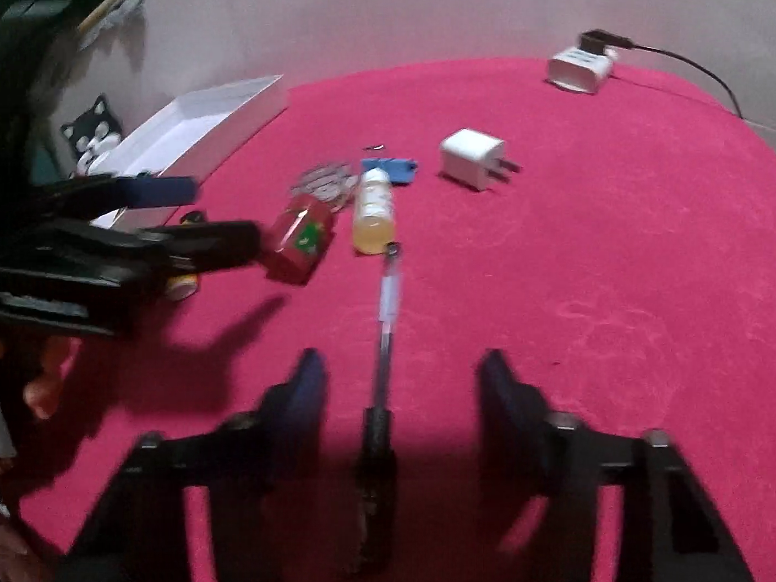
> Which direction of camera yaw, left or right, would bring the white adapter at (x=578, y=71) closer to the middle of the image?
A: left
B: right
B: right
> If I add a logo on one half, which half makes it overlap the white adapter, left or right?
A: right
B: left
A: right
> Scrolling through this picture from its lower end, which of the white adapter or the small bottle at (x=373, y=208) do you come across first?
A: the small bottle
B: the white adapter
A: the small bottle
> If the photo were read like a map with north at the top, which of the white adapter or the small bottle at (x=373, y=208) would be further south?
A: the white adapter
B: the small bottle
B: the small bottle
